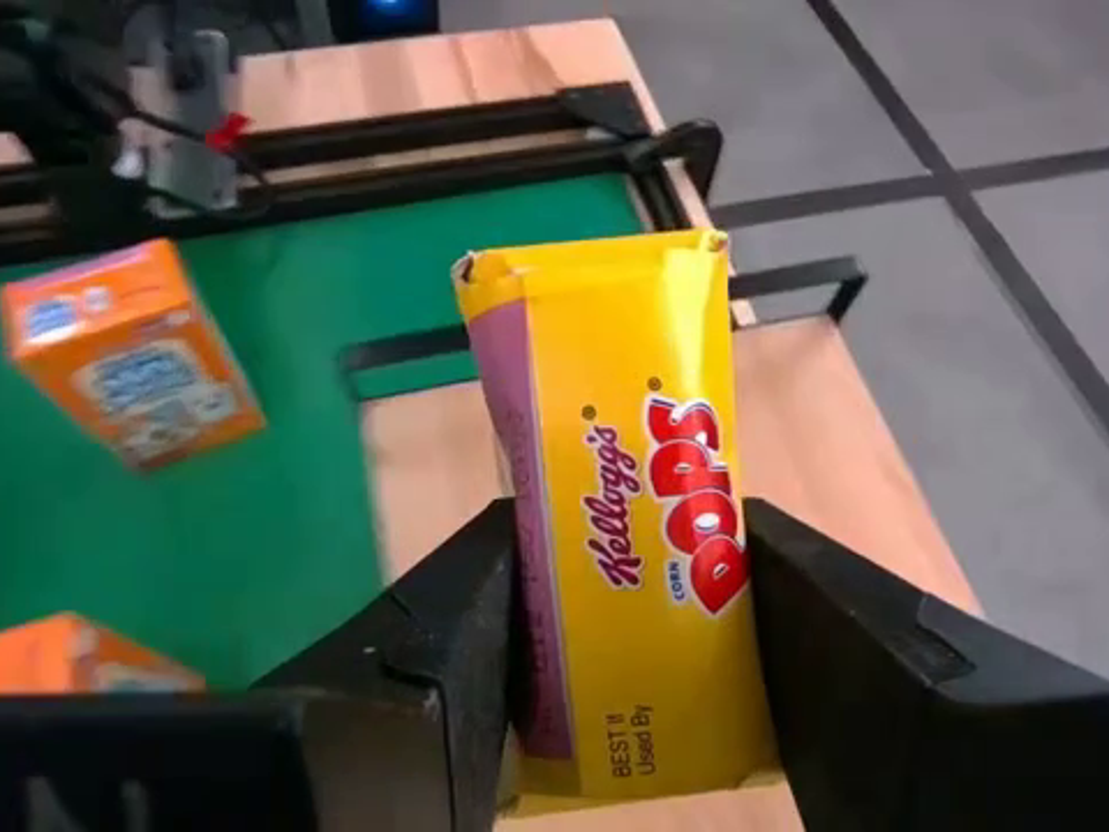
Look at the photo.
Estimate the orange box at (114, 343)'s real width, not how big it looks in the image. Reply in plain English.
Answer: Close to 0.077 meters.
Say the depth of the orange box at (114, 343). Reply in plain English.
Answer: Depth: 0.332 meters.
Range to the yellow cereal box at (597, 315)? Reply in plain English.
Answer: It's roughly 0.090 meters from the lens.
